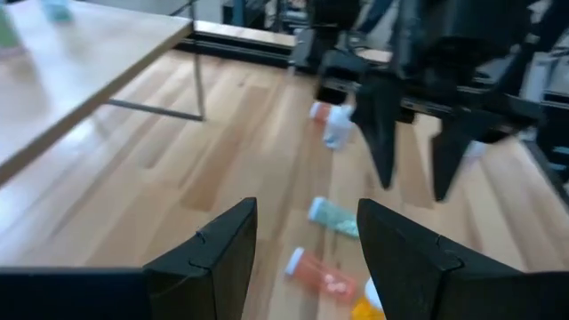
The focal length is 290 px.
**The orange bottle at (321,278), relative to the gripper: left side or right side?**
right

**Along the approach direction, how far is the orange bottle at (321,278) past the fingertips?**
roughly 12.7 cm

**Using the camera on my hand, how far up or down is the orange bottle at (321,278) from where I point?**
down by 14.6 cm

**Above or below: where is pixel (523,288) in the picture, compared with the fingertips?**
below

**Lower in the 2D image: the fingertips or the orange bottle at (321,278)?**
the orange bottle at (321,278)

